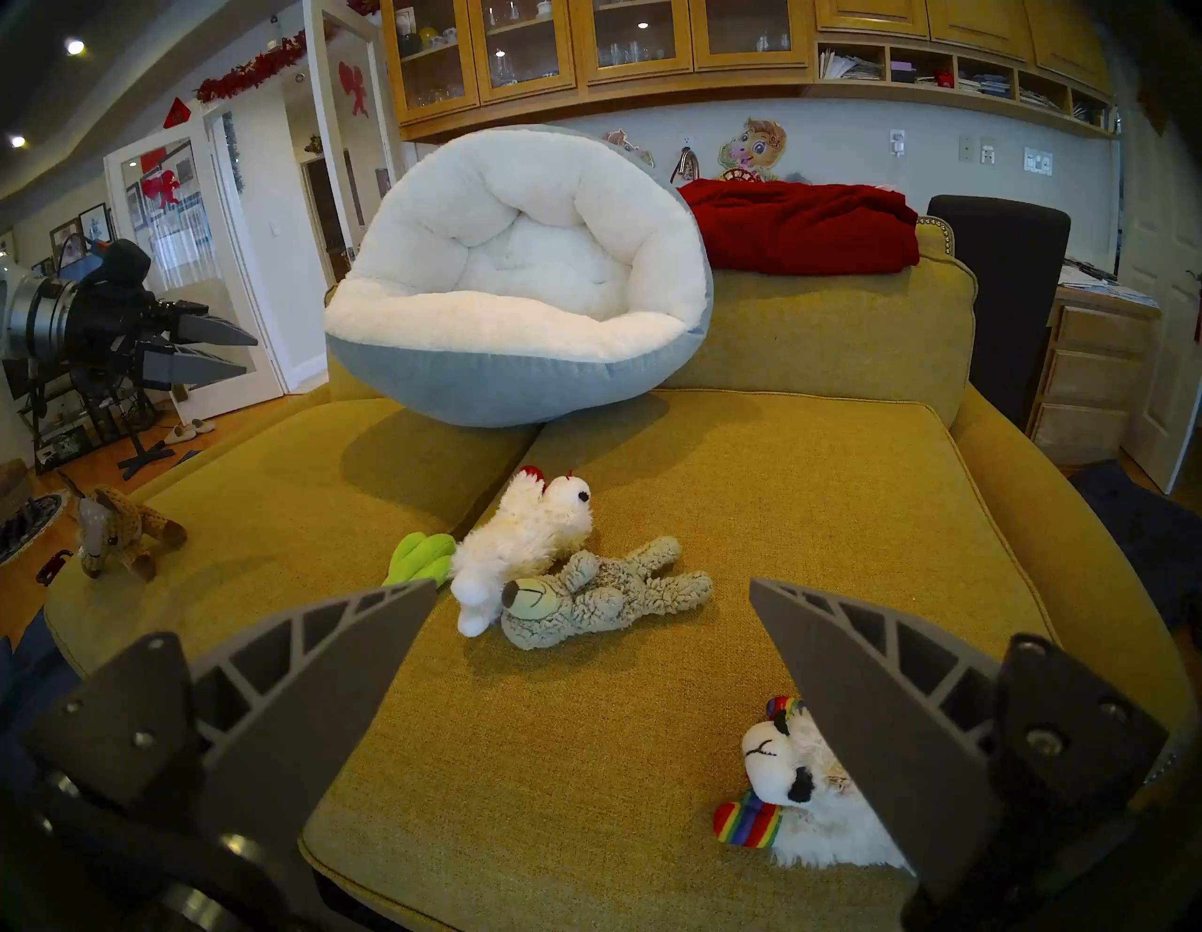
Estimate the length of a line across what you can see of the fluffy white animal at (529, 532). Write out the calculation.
Actual size ≈ 15.8 cm
Opposite edges: (457, 623), (575, 477)
Apparent size = √((575 − 457)² + (623 − 477)²) = 188 px
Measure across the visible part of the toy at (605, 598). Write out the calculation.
Actual size ≈ 5.4 cm
Opposite edges: (594, 554), (613, 629)
Apparent size = √((613 − 594)² + (629 − 554)²) = 77 px
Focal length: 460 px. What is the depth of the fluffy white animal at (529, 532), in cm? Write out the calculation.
Depth = focal length × actual size / apparent size = 460 × 15.8 / 188 = 38.7 cm
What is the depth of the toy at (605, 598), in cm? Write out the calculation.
Depth = focal length × actual size / apparent size = 460 × 5.4 / 77 = 32.3 cm
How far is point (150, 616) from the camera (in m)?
0.367
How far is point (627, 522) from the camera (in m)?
0.436
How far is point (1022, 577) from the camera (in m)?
0.349
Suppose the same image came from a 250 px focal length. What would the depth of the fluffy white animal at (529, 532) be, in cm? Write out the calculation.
Depth = focal length × actual size / apparent size = 250 × 15.8 / 188 = 21.0 cm
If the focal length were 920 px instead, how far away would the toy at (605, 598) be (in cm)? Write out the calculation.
Depth = focal length × actual size / apparent size = 920 × 5.4 / 77 = 64.5 cm
